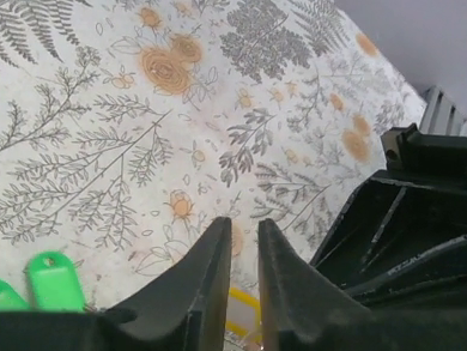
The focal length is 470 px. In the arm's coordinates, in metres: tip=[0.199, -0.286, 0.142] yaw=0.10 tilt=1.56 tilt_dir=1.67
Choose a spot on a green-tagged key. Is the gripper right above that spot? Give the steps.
Green-tagged key: at (54, 282)
Spot straight below the gripper: (86, 340)
Error right in the picture ≈ -0.024 m
Error up in the picture ≈ 0.021 m
Picture right, in the arm's axes = (cos(yaw), sin(yaw)) = (cos(0.10), sin(0.10)) = (0.995, 0.100)
Picture up, in the arm's axes = (-sin(yaw), cos(yaw)) = (-0.100, 0.995)
Move = error right * picture right + error up * picture up = -0.024 * (0.995, 0.100) + 0.021 * (-0.100, 0.995) = (-0.026, 0.018) m
New position = tip + move = (0.199, -0.286) + (-0.026, 0.018) = (0.173, -0.268) m
Distance to move = sqrt((-0.026)^2 + 0.018^2) = 0.032 m
Lined up (within 0.02 m)? 0.032 >= 0.02, so no
